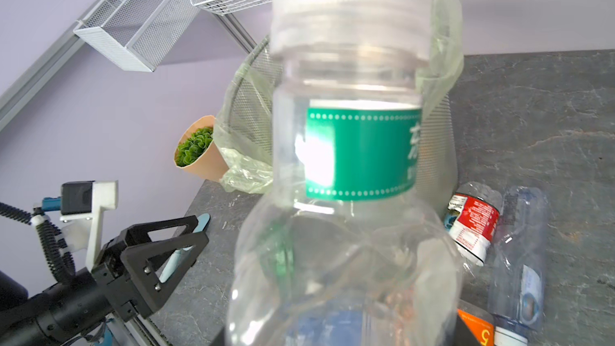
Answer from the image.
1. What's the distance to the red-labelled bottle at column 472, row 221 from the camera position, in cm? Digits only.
36.3
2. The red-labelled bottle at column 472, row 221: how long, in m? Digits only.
0.093
